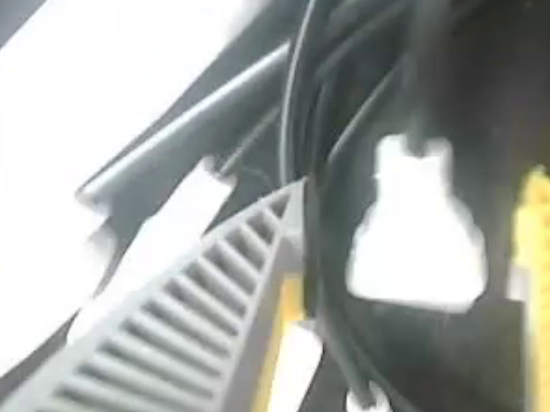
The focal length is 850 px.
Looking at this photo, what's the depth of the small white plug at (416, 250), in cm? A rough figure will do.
Somewhere near 14 cm.
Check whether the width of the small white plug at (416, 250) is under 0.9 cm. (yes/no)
No
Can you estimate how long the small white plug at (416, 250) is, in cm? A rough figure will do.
3 cm.
